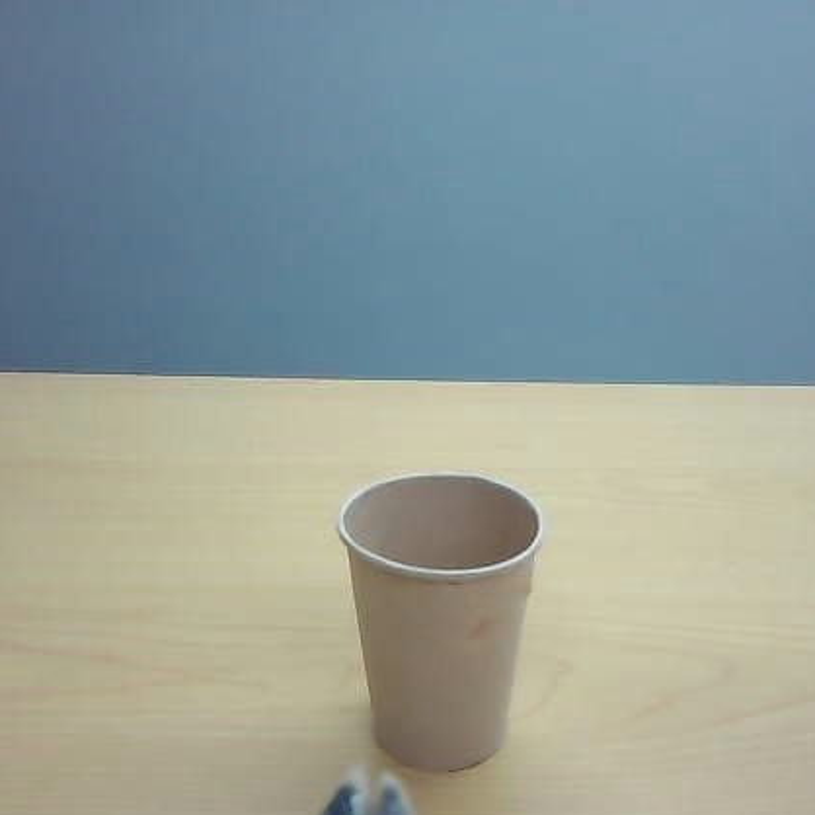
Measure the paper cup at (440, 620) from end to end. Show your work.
Actual size ≈ 11.1 cm
Edge pixels: (440, 474), (440, 771)
Size in pixels = 771 − 474 = 297 px
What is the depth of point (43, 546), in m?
0.474
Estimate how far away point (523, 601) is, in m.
0.308
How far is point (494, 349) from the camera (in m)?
0.720
